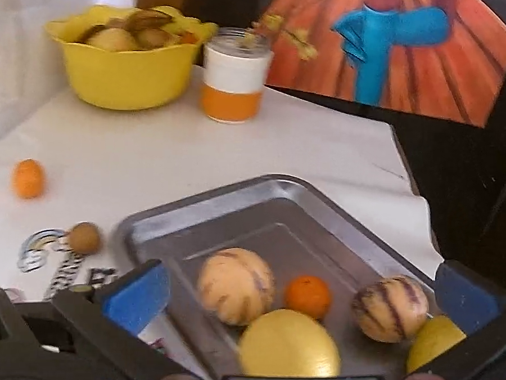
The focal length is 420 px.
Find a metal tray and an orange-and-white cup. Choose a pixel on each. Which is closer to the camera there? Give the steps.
Metal tray: at (281, 218), depth ≈ 38.2 cm
Orange-and-white cup: at (237, 57), depth ≈ 47.3 cm
Compare the depths: 38.2 < 47.3
Closer to the camera: metal tray
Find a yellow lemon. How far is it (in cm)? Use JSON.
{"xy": [284, 342], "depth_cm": 21.1}
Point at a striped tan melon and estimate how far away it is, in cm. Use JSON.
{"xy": [234, 278], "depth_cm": 25.2}
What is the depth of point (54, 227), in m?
0.301
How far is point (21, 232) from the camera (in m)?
0.284
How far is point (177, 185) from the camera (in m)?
0.394
